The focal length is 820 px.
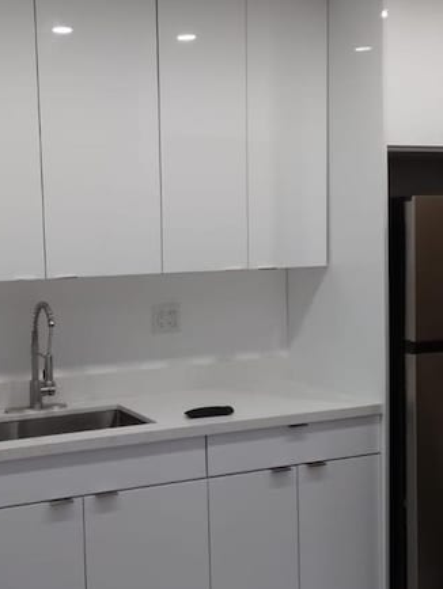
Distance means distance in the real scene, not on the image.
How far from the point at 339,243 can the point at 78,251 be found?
104cm

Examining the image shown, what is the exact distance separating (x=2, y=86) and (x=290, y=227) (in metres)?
1.21

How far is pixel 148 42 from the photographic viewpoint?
113 inches

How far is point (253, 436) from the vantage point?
2854 millimetres

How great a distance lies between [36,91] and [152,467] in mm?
1306

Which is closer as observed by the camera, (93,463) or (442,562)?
(93,463)

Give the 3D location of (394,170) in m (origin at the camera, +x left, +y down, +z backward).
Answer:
(-0.71, -0.52, -3.51)

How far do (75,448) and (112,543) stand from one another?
0.35 meters

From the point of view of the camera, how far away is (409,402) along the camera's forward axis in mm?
2995

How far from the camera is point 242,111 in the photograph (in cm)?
308

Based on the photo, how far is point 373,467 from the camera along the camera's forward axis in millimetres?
3088

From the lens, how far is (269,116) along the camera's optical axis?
3137mm

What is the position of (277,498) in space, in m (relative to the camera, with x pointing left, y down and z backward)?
(-0.20, 0.72, -2.90)

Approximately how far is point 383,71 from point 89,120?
1045mm

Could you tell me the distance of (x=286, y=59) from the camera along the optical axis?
315 centimetres

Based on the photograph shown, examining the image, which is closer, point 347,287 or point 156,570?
point 156,570

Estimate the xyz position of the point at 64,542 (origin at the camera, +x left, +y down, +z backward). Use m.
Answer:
(0.49, 0.78, -2.52)

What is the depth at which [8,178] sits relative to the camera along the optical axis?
105 inches

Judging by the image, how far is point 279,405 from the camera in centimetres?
304

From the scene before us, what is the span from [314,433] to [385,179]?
0.94 meters

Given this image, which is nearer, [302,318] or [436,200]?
[436,200]
